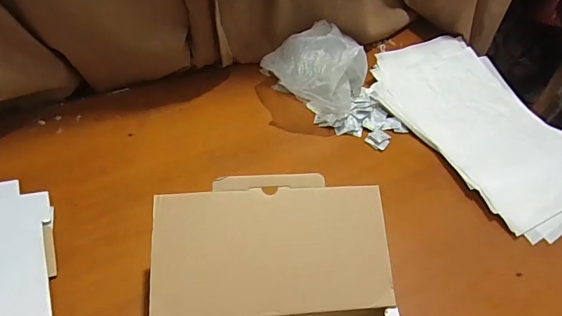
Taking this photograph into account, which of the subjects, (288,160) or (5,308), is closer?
(5,308)

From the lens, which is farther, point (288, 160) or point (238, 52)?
point (238, 52)

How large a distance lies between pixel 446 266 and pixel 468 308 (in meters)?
0.06

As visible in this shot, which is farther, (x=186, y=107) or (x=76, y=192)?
(x=186, y=107)

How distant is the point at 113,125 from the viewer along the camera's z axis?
2.318 feet

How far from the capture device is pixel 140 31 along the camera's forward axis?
64.4cm

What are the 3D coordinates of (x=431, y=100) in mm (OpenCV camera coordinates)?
(298, -114, 782)

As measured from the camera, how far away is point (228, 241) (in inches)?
18.35

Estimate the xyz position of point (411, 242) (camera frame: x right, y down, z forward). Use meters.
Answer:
(0.209, 0.136, 0.632)

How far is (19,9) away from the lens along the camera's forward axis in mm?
548

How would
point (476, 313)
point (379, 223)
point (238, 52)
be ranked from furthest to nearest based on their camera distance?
point (238, 52), point (476, 313), point (379, 223)

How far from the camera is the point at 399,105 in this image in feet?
2.50

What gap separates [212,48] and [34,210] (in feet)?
1.28

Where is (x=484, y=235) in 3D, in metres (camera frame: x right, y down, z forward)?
(0.320, 0.122, 0.619)

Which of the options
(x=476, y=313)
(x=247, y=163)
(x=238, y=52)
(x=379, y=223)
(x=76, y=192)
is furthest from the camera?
(x=238, y=52)

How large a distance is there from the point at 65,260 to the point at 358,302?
0.40m

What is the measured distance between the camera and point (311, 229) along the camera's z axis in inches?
18.93

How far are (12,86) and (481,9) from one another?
2.916ft

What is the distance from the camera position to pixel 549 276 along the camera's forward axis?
0.59m

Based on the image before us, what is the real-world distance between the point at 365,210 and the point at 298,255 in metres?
0.10

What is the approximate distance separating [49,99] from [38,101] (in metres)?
0.02

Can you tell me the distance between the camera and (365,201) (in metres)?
0.49

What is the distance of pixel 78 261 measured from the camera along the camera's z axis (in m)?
0.56
